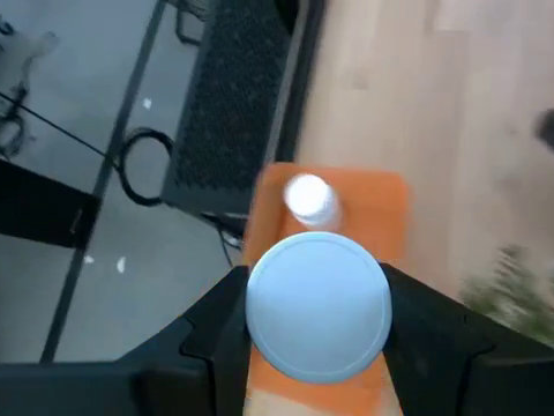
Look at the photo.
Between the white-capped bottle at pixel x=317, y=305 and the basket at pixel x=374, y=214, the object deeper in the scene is the basket.
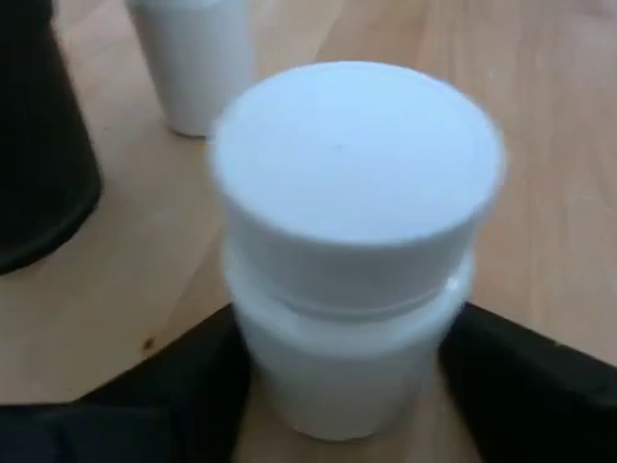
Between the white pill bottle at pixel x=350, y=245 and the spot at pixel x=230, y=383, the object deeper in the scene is the spot at pixel x=230, y=383.
